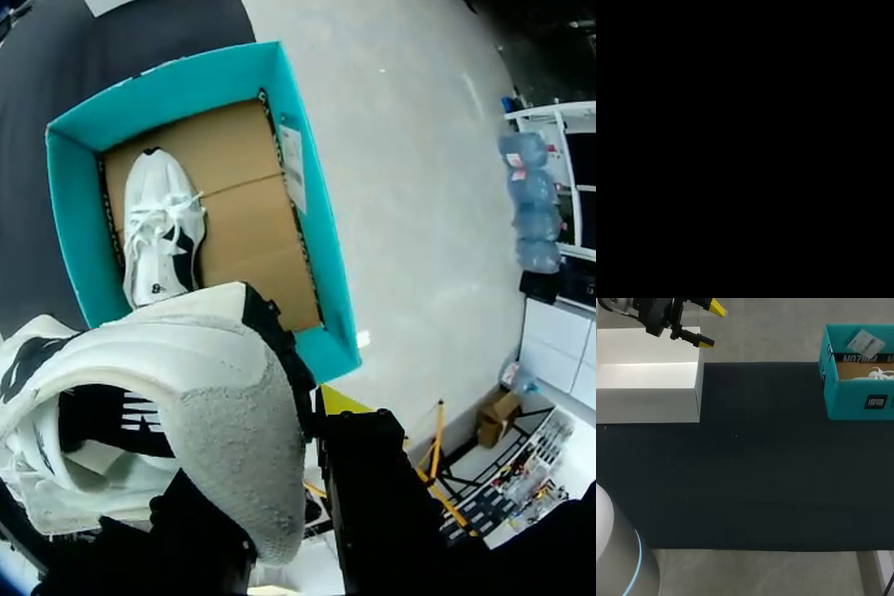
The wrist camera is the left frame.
Operator: How far does the camera sit from the white label @ (292, 162)? Reply in plain English.
Robot: The camera depth at the white label @ (292, 162) is 29 cm.
Operator: How far does the camera sit from the point at (140, 273)? Reply in plain English.
Robot: The camera depth at the point at (140, 273) is 26 cm.
Operator: How far does the camera sit from the point at (230, 293)? Reply in plain English.
Robot: The camera depth at the point at (230, 293) is 12 cm.
Operator: How far does the camera sit from the point at (143, 293)? Reply in plain English.
Robot: The camera depth at the point at (143, 293) is 26 cm.
Operator: How far does the camera sit from the point at (373, 102)? Reply in plain English.
Robot: The camera depth at the point at (373, 102) is 109 cm.
Operator: How far does the camera sit from the point at (326, 376)? Reply in plain English.
Robot: The camera depth at the point at (326, 376) is 30 cm.
Operator: Range to the point at (191, 208)? Reply in plain English.
Robot: The range from the camera to the point at (191, 208) is 30 cm.
